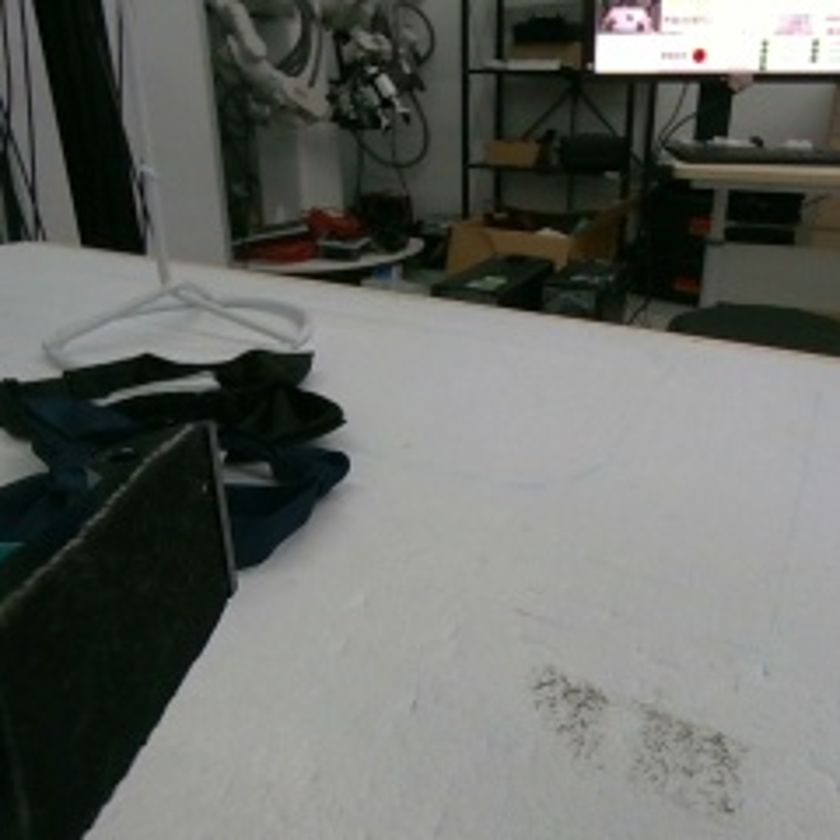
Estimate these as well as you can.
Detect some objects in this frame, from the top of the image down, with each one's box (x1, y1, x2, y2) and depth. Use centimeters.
1. cardboard box: [508, 42, 584, 70]; 291.3 cm
2. cardboard box: [483, 140, 542, 168]; 312.6 cm
3. cardboard box: [444, 200, 637, 276]; 269.7 cm
4. white desk: [234, 238, 424, 276]; 287.9 cm

